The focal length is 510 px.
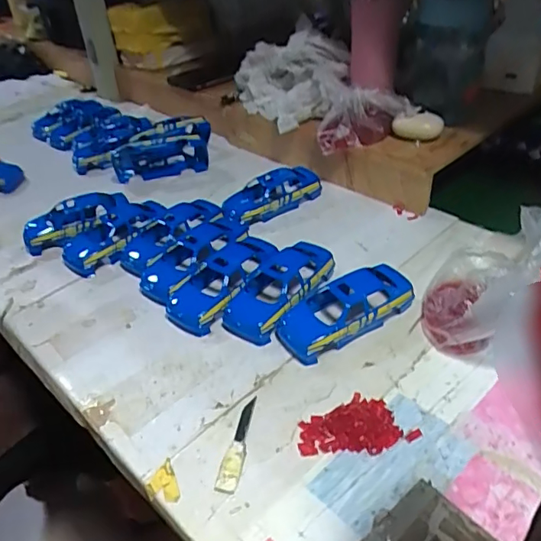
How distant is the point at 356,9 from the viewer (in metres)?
0.63

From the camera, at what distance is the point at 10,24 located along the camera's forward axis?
3.836 ft

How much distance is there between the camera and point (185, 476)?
36.2 cm

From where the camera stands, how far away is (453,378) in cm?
40.7

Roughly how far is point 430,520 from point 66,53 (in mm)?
1076

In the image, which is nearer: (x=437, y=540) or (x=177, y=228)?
(x=437, y=540)

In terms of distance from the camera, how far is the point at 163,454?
37.7 cm

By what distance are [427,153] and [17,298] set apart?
0.48m

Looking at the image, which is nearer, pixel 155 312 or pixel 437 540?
pixel 437 540

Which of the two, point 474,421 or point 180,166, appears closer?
point 474,421

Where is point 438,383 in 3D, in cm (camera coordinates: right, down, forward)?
(13.3, 8.9, 40.3)

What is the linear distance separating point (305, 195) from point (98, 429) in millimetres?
360

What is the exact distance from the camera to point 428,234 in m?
0.56

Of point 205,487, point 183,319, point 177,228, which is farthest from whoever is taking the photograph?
point 177,228

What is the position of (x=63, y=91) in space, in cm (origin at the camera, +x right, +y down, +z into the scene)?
(-44.9, -38.8, 110.5)

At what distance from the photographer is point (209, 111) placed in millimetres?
817

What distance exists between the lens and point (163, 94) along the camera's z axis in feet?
2.83

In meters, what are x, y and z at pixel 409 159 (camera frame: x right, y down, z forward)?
(0.154, -0.124, 0.567)

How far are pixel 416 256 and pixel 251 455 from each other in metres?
0.28

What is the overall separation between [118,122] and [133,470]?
59.3 centimetres

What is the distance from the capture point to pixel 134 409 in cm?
41.6

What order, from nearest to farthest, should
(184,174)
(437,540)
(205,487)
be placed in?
(437,540), (205,487), (184,174)

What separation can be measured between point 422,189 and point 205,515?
0.41 m
